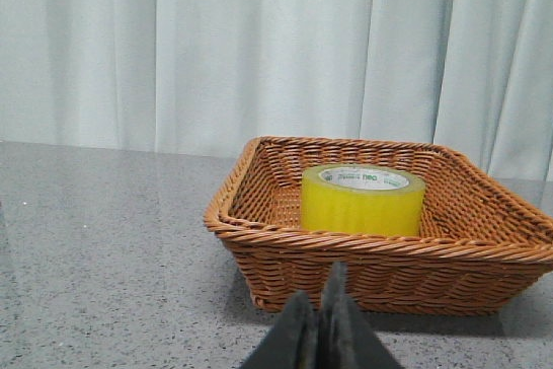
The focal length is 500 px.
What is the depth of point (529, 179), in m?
0.801
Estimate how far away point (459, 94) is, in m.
0.745
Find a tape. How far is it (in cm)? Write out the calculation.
Position in the image: (349, 199)
Opposite edges: (302, 195), (421, 203)
Size in pixels = sqrt((421 - 302)^2 + (203 - 195)^2) = 119 px
Real size: about 10.3 cm
Distance from the camera = focal length * real size / size in pixels = 500 * 10.3 / 119 = 43.3 cm
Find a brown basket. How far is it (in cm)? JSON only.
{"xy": [484, 245], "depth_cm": 29.9}
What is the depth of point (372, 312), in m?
0.344
